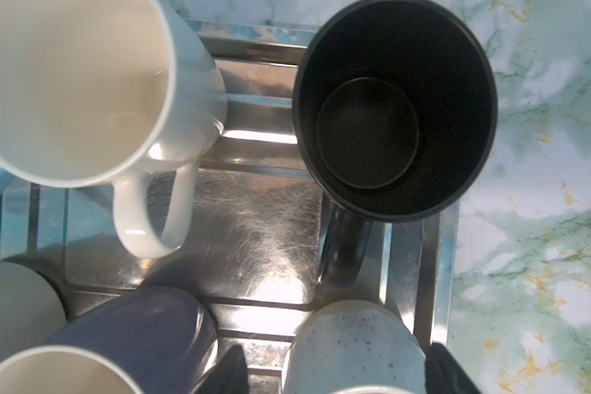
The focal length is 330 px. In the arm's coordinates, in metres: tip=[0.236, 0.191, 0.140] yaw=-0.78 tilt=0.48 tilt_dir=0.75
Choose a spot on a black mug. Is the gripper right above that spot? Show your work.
Black mug: pixel (394, 95)
Going straight down, the gripper lands at: (324, 259)
Error right in the image ≈ 0.046 m
Error up in the image ≈ 0.103 m
Image right, in the arm's axes = (cos(yaw), sin(yaw)) = (cos(-0.78), sin(-0.78)) = (0.711, -0.703)
Image up, in the arm's axes = (-sin(yaw), cos(yaw)) = (0.703, 0.711)
Move = error right * image right + error up * image up = 0.046 * (0.711, -0.703) + 0.103 * (0.703, 0.711) = (0.105, 0.041) m
Target = tip + move = (0.236, 0.191) + (0.105, 0.041) = (0.341, 0.232) m
Distance to move = sqrt(0.105^2 + 0.041^2) = 0.113 m
Lined up (within 0.02 m)? 0.113 >= 0.02, so no
